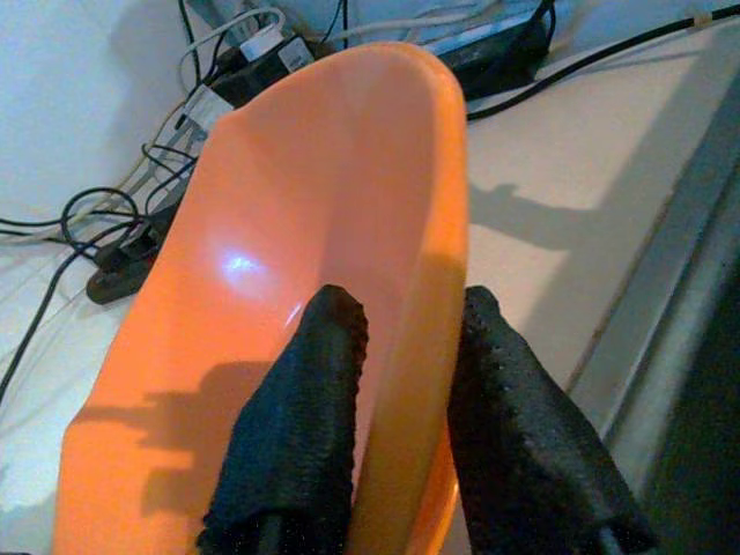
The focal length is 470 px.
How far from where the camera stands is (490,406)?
0.07 metres

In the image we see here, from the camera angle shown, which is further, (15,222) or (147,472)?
(15,222)

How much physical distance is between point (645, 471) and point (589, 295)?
0.08 metres

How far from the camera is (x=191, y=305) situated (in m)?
0.22

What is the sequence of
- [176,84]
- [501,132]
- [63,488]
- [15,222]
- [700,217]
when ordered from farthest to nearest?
[176,84], [15,222], [501,132], [700,217], [63,488]

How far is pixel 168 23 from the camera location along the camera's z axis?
650 millimetres

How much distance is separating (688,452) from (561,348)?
0.06 m

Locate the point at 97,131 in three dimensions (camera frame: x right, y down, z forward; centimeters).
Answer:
(-36.7, -18.9, 61.7)

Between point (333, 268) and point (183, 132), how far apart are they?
564mm

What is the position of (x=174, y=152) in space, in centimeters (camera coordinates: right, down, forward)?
(-27.9, -17.0, 65.2)

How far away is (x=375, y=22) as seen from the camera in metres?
0.51

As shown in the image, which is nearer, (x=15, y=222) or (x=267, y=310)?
(x=267, y=310)

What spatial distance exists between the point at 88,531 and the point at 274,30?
0.53m

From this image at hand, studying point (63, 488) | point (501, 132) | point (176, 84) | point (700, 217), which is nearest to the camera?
point (63, 488)

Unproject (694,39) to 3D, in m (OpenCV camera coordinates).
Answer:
(0.221, -0.159, 0.315)

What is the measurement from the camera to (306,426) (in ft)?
0.20

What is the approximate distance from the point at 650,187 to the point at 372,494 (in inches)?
9.78

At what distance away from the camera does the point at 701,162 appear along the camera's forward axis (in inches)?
9.36

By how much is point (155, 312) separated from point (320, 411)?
179 millimetres

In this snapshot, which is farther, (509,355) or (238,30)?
(238,30)

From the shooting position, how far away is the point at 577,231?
0.818ft

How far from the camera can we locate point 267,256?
0.718 feet

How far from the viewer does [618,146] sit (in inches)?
11.08
